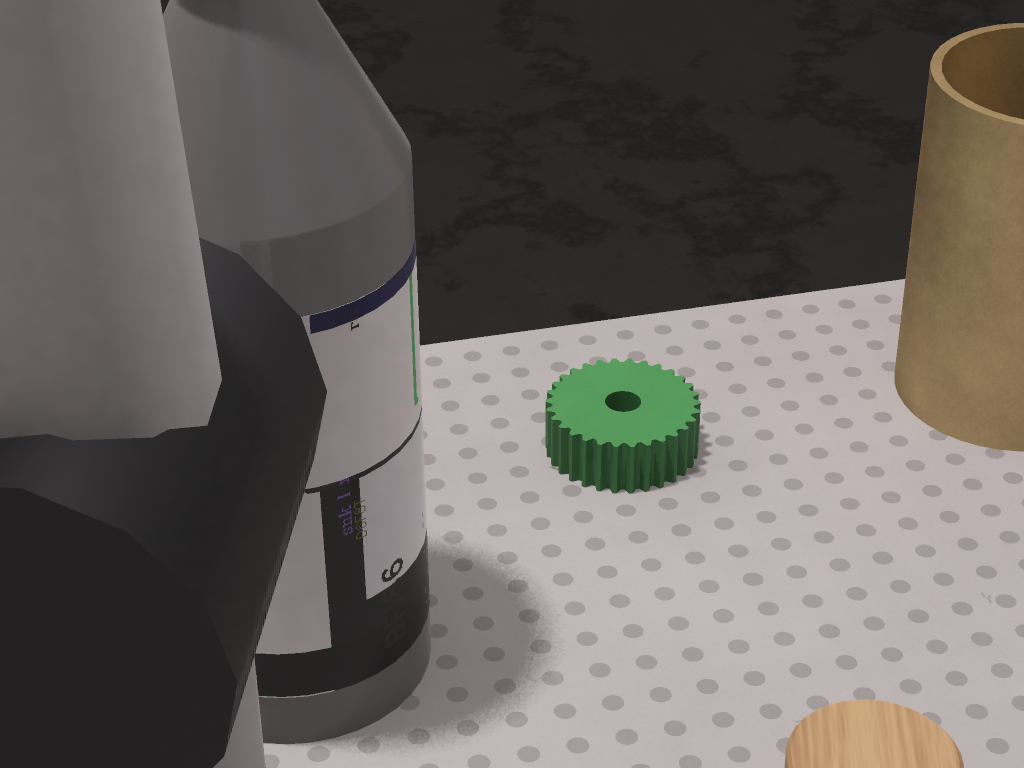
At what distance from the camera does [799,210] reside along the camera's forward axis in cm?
227.4

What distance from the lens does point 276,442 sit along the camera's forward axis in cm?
31.1

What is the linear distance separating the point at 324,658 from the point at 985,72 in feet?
0.844

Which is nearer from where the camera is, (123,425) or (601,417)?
(123,425)

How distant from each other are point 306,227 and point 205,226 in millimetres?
20

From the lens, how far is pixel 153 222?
27.3cm

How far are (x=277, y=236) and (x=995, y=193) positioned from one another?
0.220 meters

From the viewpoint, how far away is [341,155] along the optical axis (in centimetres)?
42.5

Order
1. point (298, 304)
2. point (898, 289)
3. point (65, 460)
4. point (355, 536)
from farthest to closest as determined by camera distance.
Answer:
point (898, 289) > point (355, 536) > point (298, 304) > point (65, 460)

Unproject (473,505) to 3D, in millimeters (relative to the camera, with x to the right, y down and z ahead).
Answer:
(-11, 33, 575)

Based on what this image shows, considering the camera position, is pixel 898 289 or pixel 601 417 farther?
pixel 898 289

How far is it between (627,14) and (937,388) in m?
2.155

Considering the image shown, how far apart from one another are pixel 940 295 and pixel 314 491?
209 millimetres

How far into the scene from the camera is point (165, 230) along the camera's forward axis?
0.904 ft

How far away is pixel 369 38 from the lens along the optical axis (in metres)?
2.643

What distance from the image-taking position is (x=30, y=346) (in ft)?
0.880

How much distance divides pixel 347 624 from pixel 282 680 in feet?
0.069

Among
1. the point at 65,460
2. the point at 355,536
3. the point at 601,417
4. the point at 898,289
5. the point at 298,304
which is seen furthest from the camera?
the point at 898,289

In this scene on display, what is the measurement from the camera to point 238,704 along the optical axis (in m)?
0.295

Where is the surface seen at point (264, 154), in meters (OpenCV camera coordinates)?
(-0.050, -0.046, 0.418)

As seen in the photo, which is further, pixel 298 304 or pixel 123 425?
pixel 298 304

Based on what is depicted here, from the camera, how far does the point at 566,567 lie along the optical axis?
552 millimetres

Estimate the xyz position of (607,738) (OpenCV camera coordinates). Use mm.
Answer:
(23, 85, 499)
